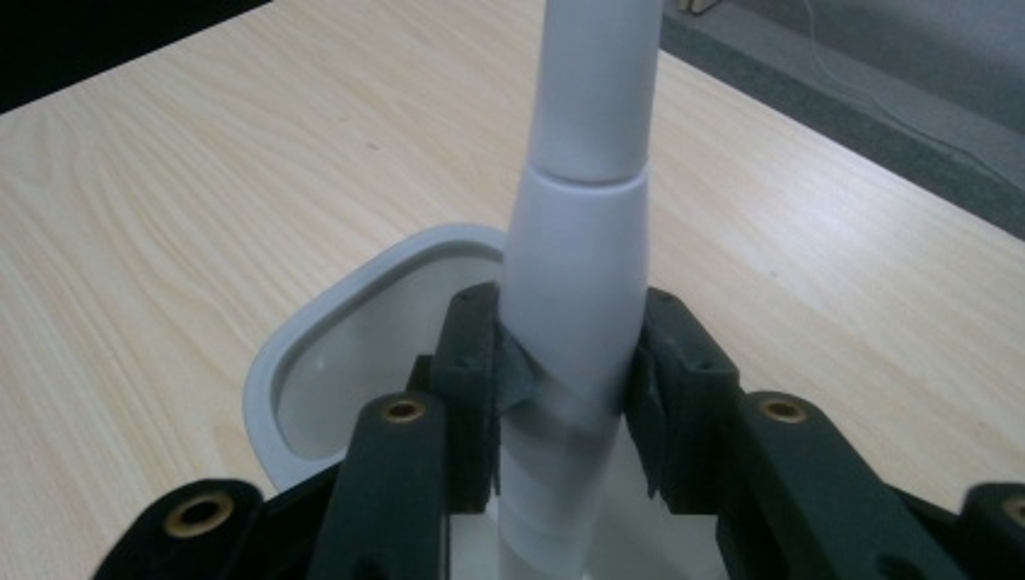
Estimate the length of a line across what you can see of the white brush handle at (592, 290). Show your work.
Real size ≈ 2.4 cm
Edge pixels: (501, 285), (643, 293)
Size in the image = √((643 − 501)² + (293 − 285)²) = 142 px
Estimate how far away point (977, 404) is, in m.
0.228
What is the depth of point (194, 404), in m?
0.230
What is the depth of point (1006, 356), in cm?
24.0
